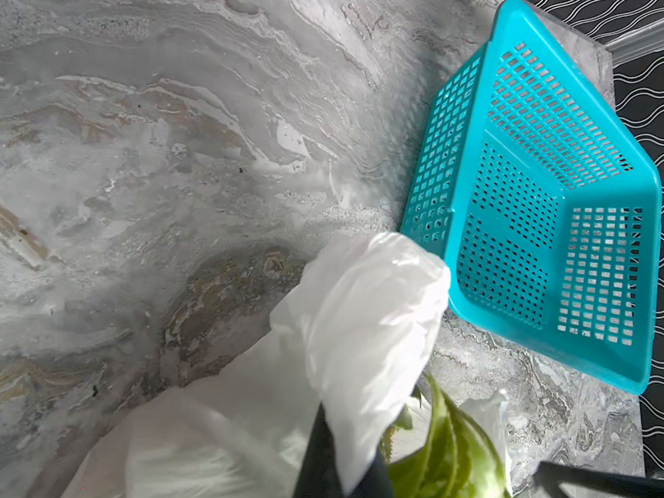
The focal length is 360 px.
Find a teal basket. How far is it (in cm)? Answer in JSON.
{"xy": [551, 185], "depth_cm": 50.6}
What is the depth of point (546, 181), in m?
0.500
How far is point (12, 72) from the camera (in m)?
0.205
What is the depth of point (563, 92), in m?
0.369
